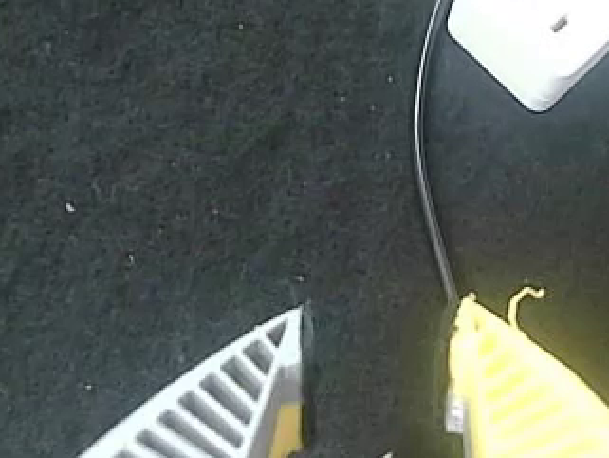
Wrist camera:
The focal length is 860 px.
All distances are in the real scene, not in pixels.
Going straight from the spot at pixel (82,69) to the spot at pixel (84,236) covers 1.4 inches.
Straight-line distance, the spot at pixel (92,270) to the spot at pixel (129,350): 0.7 inches.
The spot at pixel (129,350) appears at a camera distance of 6.5 inches.
